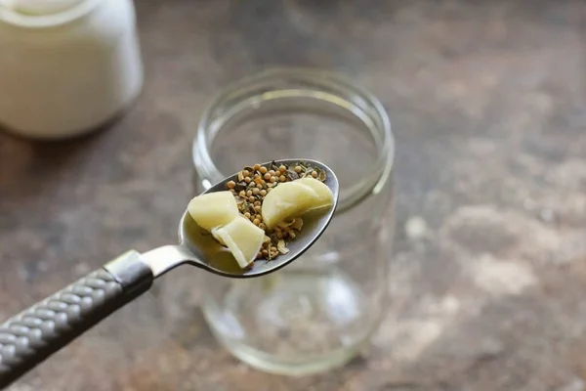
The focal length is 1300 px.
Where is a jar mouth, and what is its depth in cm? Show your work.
Pixel: (302, 90)
Edge pixels: (206, 109), (392, 135)
Span in the image = √((392 − 206)² + (135 − 109)²) = 188 px
Real span ≈ 7.1 cm
Distance = focal length × real span ÷ span in the image = 1300 × 7.1 ÷ 188 = 49.1 cm
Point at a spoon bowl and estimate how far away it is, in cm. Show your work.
Pixel: (221, 256)
Edge pixels: (150, 268), (336, 205)
Span in the image = √((336 − 150)² + (268 − 205)²) = 196 px
Real span ≈ 6.1 cm
Distance = focal length × real span ÷ span in the image = 1300 × 6.1 ÷ 196 = 40.5 cm
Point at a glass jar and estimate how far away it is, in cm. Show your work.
Pixel: (343, 254)
Edge pixels: (302, 69), (308, 371)
Span in the image = √((308 − 302)² + (371 − 69)²) = 302 px
Real span ≈ 11.8 cm
Distance = focal length × real span ÷ span in the image = 1300 × 11.8 ÷ 302 = 50.8 cm
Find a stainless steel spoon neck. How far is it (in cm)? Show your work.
Pixel: (167, 258)
Edge pixels: (143, 261), (192, 253)
Span in the image = √((192 − 143)² + (261 − 253)²) = 50 px
Real span ≈ 1.5 cm
Distance = focal length × real span ÷ span in the image = 1300 × 1.5 ÷ 50 = 39.0 cm
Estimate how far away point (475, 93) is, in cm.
56.8
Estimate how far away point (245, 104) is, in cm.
50.1
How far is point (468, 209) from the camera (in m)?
0.527
